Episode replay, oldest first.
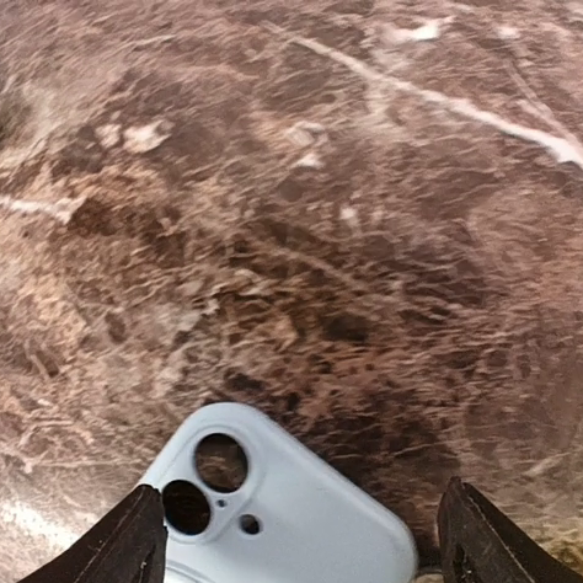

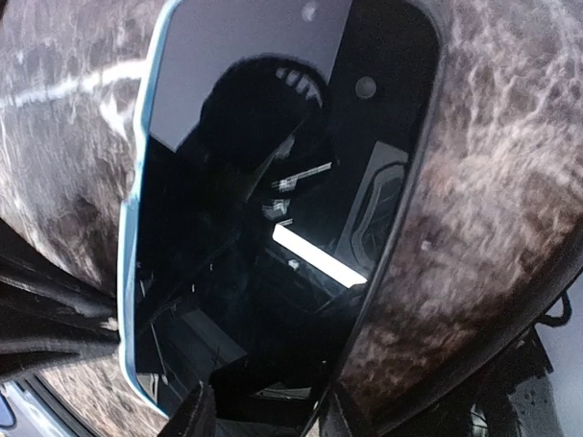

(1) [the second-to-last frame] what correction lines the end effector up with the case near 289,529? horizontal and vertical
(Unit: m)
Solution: Left: 0.004 m, down: 0.009 m
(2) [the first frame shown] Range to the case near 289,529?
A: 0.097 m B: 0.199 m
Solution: A: 0.097 m
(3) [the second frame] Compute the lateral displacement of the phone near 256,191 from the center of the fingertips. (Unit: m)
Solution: Left: 0.003 m
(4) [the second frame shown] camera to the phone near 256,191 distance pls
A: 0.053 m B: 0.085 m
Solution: B: 0.085 m
